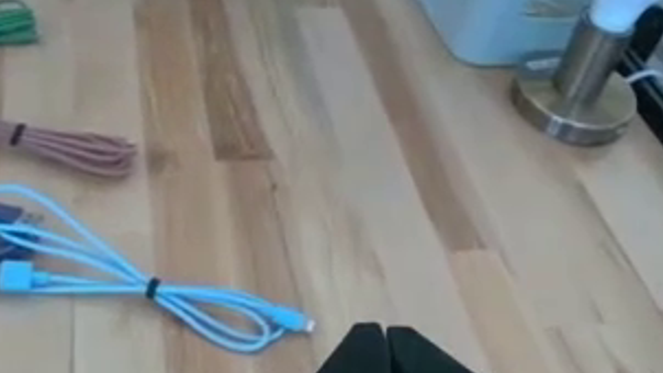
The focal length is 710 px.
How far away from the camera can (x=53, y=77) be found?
49.0 cm

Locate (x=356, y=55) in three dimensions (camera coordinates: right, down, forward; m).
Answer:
(0.020, -0.104, 0.582)

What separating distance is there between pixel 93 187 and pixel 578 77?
363mm

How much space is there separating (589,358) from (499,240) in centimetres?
9.3

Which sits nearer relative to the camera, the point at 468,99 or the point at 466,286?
the point at 466,286

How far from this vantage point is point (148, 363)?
1.155 feet

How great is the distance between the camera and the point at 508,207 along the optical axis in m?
0.489

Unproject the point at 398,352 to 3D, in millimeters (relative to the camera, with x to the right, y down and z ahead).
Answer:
(9, 22, 94)

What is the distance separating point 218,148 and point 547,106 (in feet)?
0.840

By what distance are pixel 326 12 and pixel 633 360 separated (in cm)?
36.9

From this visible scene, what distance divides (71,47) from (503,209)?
0.327m

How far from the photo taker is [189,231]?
1.372 ft

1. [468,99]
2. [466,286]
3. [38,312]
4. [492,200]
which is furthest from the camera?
[468,99]

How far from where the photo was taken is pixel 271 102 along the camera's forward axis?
519mm

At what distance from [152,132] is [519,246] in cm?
25.1

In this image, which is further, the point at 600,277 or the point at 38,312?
the point at 600,277

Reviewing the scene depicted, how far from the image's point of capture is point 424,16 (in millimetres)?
648

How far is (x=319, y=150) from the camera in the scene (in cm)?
49.2

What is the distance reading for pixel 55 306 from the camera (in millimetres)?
365

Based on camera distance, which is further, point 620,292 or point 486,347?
point 620,292

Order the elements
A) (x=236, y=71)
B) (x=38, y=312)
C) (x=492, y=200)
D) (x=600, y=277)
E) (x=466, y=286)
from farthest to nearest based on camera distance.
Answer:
(x=236, y=71) → (x=492, y=200) → (x=600, y=277) → (x=466, y=286) → (x=38, y=312)

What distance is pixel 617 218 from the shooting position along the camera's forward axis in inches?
19.87

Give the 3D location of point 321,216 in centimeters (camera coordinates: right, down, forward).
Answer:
(-0.6, 1.9, 44.9)
